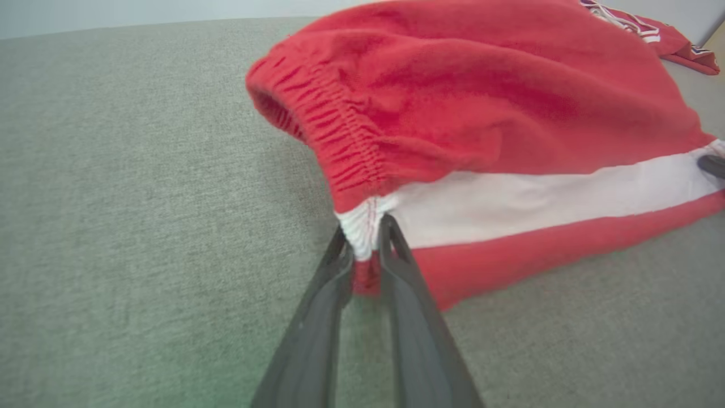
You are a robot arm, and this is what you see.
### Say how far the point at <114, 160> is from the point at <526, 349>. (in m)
0.213 m

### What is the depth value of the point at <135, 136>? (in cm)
14.6 cm

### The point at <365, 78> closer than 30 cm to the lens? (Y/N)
Y

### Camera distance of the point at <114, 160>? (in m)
0.136 m

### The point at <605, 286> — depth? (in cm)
13.4 cm

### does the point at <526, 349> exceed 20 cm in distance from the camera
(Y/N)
N

